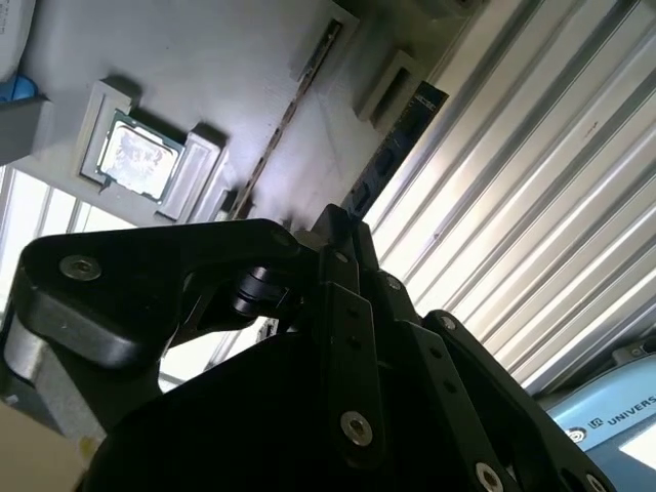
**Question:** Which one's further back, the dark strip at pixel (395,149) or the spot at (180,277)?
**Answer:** the dark strip at pixel (395,149)

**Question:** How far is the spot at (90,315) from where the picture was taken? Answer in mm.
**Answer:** 65 mm

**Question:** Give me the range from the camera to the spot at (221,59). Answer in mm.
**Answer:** 195 mm

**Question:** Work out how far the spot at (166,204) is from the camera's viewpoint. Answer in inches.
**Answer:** 8.7 in

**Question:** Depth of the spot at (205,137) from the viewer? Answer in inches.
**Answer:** 8.0 in

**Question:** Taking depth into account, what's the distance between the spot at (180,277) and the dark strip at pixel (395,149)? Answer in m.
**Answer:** 0.089 m

